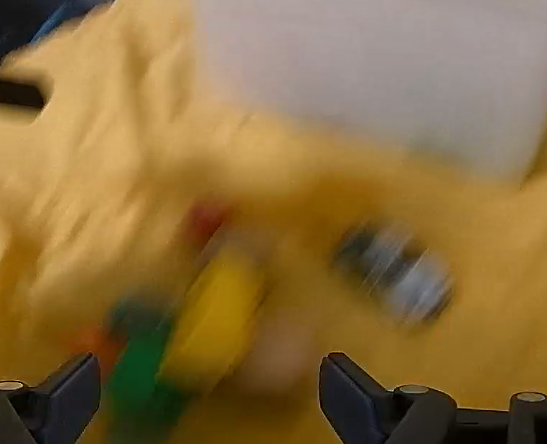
- what depth is pixel x=484, y=404 at
- Roughly 21 cm.
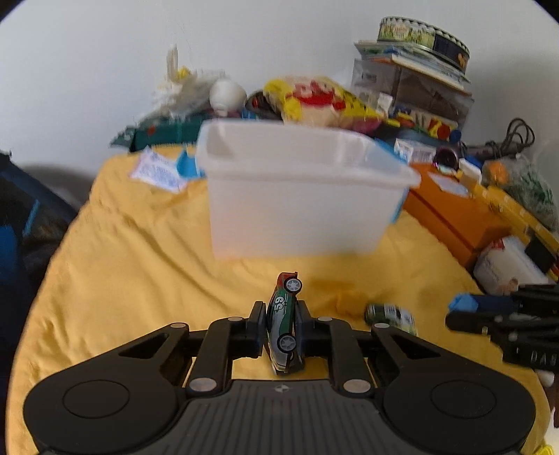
- what depth is pixel x=188, y=208 at
- Roughly 40 cm.
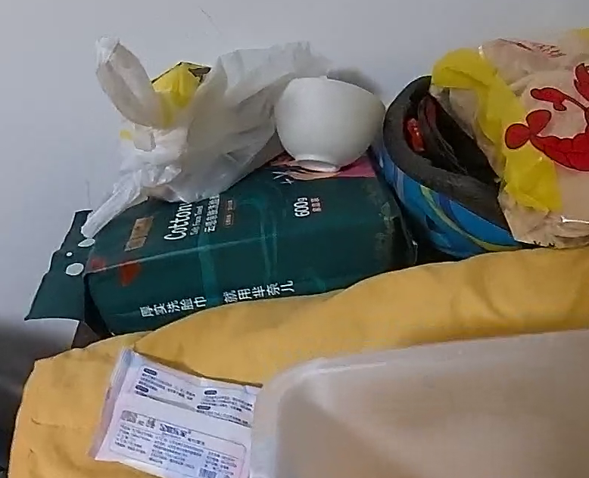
- what depth is pixel x=358, y=4 at
- Roughly 54 cm.
